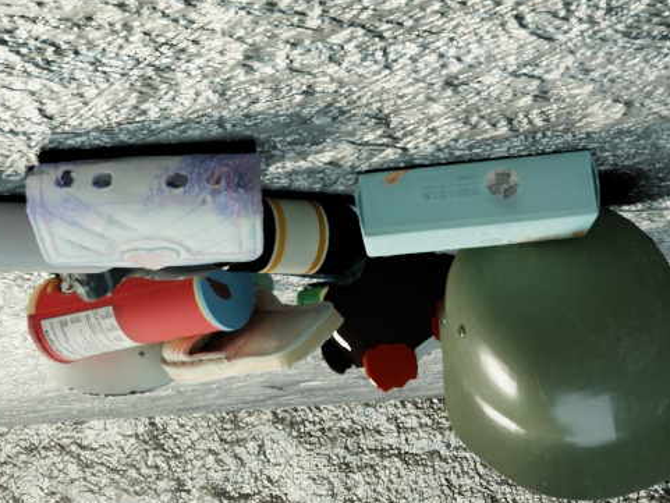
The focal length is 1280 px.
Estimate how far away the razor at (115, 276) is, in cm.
107.0
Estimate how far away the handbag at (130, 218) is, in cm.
88.6
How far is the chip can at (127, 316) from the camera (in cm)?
120.3
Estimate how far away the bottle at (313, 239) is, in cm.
101.9
